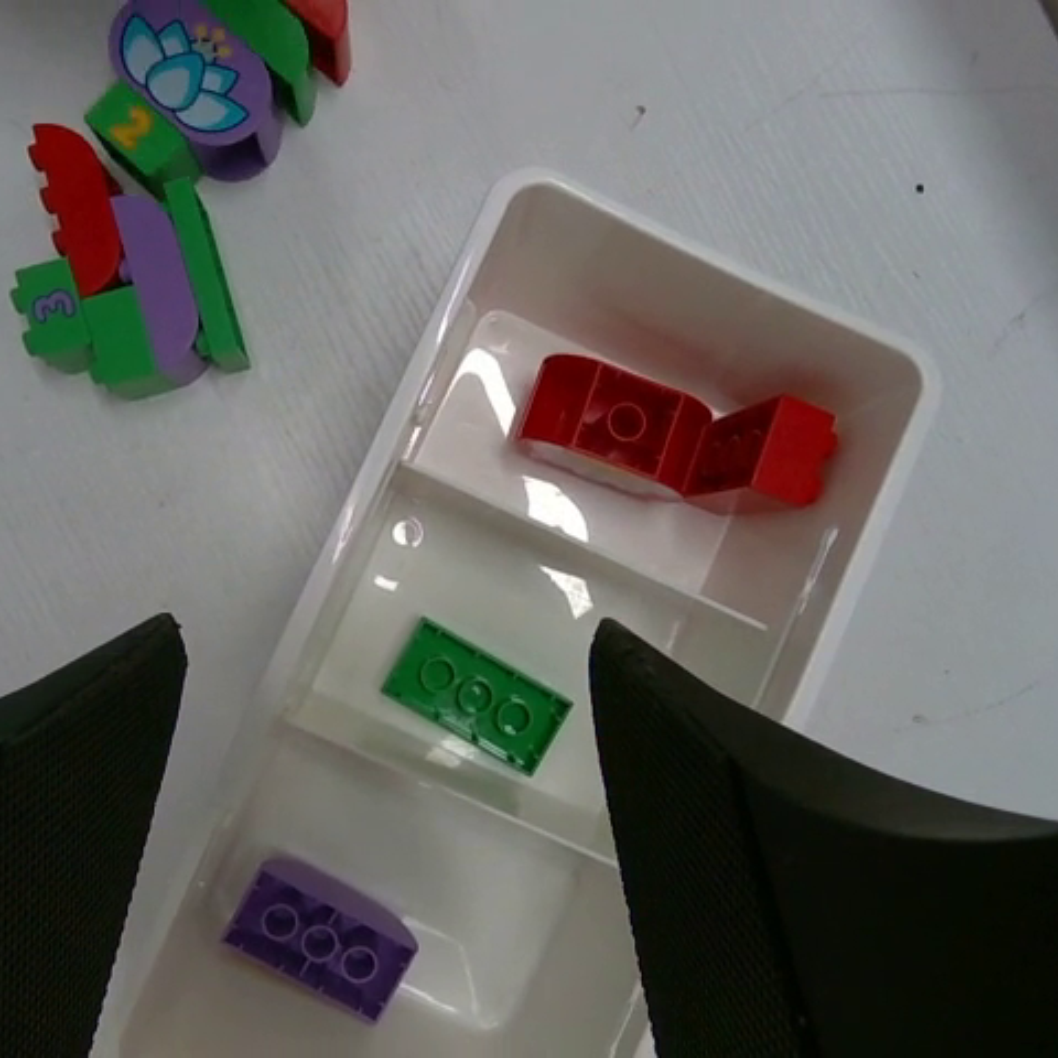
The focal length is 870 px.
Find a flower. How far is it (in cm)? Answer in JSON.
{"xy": [181, 76], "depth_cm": 29.9}
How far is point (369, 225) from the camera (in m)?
0.333
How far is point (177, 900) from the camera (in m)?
0.239
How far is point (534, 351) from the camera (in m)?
0.332
